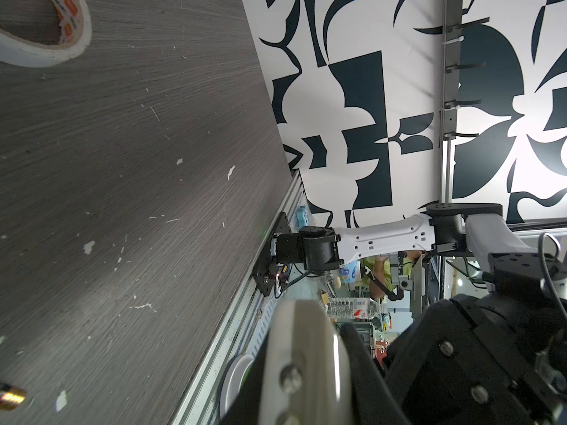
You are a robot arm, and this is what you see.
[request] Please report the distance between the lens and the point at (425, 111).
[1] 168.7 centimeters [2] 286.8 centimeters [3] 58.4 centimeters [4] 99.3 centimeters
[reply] [3] 58.4 centimeters
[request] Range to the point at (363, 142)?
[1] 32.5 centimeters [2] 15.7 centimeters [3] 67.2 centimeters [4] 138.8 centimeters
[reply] [3] 67.2 centimeters
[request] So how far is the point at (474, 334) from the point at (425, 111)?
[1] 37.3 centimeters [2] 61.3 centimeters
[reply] [2] 61.3 centimeters
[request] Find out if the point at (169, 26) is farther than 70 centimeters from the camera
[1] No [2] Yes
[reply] [1] No
